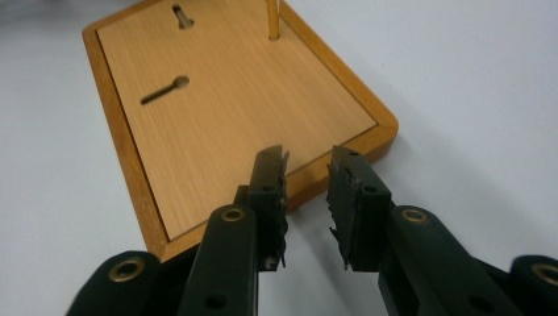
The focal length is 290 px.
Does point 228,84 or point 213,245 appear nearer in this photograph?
point 213,245

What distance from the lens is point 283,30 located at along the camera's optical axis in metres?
0.162

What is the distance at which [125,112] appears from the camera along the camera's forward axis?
14.9cm

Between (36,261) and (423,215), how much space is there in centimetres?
17.2

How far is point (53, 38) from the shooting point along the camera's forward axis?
218mm

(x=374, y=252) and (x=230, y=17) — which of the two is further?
(x=230, y=17)

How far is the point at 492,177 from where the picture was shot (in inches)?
5.21

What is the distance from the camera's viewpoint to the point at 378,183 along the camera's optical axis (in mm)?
73

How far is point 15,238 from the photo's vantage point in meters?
0.145

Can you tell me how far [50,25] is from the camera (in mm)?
226

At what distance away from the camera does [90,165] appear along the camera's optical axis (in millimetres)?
161

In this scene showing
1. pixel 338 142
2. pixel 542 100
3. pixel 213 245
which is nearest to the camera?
pixel 213 245

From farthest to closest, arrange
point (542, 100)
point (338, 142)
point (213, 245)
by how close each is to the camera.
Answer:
1. point (542, 100)
2. point (338, 142)
3. point (213, 245)

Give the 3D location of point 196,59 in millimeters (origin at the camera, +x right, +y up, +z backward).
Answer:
(-46, 55, -160)

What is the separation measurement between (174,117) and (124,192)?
0.049 metres

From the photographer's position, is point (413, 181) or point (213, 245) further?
point (413, 181)

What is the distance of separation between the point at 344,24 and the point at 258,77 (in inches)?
3.22

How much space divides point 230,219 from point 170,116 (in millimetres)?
93

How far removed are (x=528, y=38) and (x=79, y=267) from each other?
0.272 metres

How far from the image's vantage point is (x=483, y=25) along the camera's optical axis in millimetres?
175

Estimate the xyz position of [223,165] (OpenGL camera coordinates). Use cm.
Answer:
(-2.5, -0.3, -12.8)

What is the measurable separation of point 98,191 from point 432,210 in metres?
0.168

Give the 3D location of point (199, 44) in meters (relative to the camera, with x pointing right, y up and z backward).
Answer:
(-0.046, 0.066, -0.166)
